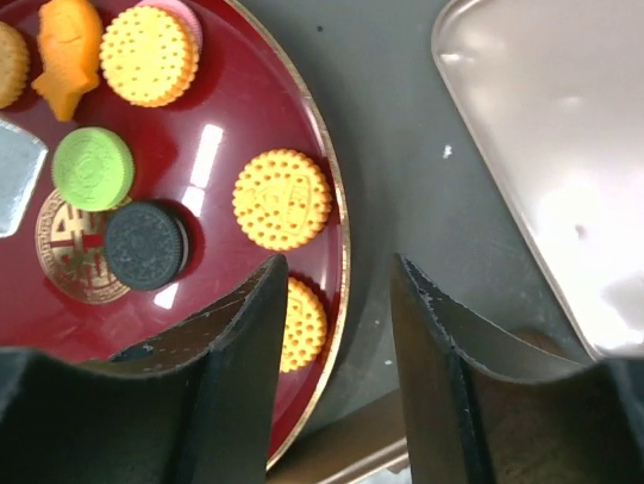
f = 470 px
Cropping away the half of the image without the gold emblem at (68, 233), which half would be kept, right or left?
left

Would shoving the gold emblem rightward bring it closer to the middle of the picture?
yes

